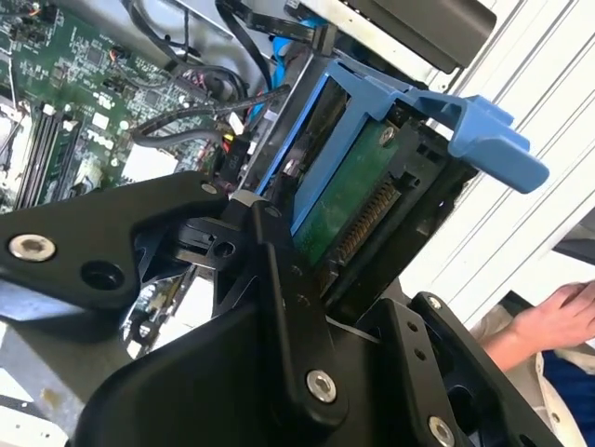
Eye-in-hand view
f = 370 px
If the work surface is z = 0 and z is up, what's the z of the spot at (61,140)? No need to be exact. 0.03 meters
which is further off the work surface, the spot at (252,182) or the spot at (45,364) the spot at (45,364)
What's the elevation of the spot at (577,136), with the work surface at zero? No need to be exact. 0.00 meters
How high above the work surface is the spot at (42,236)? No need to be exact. 0.32 meters
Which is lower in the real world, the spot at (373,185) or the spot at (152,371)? the spot at (373,185)
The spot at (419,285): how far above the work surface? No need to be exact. 0.00 meters
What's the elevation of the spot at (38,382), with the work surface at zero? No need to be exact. 0.33 meters
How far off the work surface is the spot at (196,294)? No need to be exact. 0.16 meters
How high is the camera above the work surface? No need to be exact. 0.37 meters
